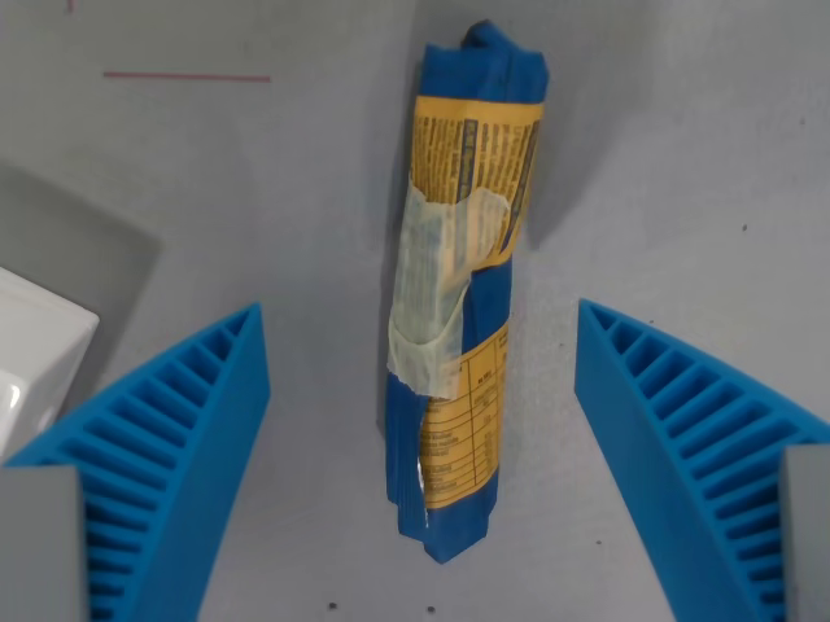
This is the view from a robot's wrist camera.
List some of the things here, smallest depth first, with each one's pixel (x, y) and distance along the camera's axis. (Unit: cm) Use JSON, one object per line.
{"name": "blue rolled plastic package", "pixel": [479, 105], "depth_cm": 18.4}
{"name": "white box", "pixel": [44, 336], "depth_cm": 22.2}

